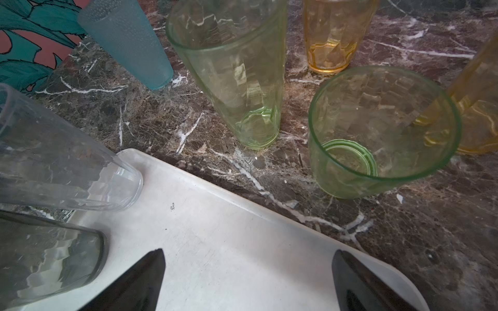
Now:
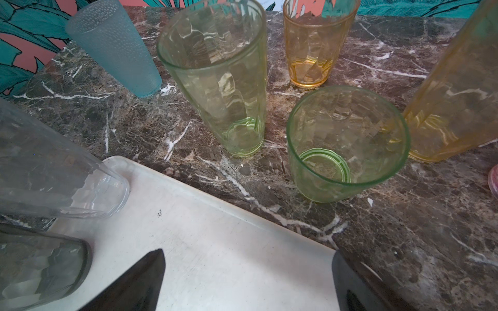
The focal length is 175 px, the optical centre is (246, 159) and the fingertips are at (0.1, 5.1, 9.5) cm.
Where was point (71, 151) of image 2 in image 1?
[86, 144]
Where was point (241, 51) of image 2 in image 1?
[258, 27]
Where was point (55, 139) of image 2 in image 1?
[71, 133]
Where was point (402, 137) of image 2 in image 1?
[450, 123]
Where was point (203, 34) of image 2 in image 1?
[217, 21]
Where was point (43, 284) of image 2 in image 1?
[64, 273]
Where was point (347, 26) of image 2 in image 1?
[376, 2]
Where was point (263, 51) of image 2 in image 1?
[282, 28]
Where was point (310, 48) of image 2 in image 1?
[332, 29]
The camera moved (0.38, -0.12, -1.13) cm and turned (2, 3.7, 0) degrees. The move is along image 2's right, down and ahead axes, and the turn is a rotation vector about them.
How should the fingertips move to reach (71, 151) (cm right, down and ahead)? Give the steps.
In image 1: (86, 144)
Lens distortion: small
Without the rotation = (86, 144) rotated by (-2, -3.7, 0) degrees = (64, 149)
Shift in x = 64 - 71 = -7 px, too small to triangulate
Estimated depth ≈ 17.7 cm
Right of the camera = (x - centre x) * depth / focal length = (71 - 246) * 17.7 / 175 = -17.7 cm
Down from the camera = (y - centre y) * depth / focal length = (151 - 159) * 17.7 / 175 = -0.8 cm
From the fingertips = (right, down, depth) - fingertips = (-17.7, -0.8, 17.7) - (0.1, 5.1, 9.5) = (-17.8, -5.9, 8.2) cm
Between the fingers? no
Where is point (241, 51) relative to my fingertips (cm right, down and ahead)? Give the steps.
In image 1: (258, 27)
Lens distortion: small
Without the rotation = (258, 27) rotated by (-2, -3.7, 0) degrees = (247, 37)
Shift in y = 37 - 51 = -14 px
Pixels from centre = 37 - 159 = -122 px
Depth = (focal length * move down - pixels from centre * move ahead) / shift = (175 * (-0.12) - (-122) * (-1.13)) / (-14) = (-21 - 137.86) / (-14) = -158.86 / (-14) = 11.3 cm
Right of the camera ≈ -0.3 cm
Down from the camera ≈ -6.5 cm
From the fingertips = (right, down, depth) - fingertips = (-0.3, -6.5, 11.3) - (0.1, 5.1, 9.5) = (-0.4, -11.6, 1.8) cm
Between the fingers? no
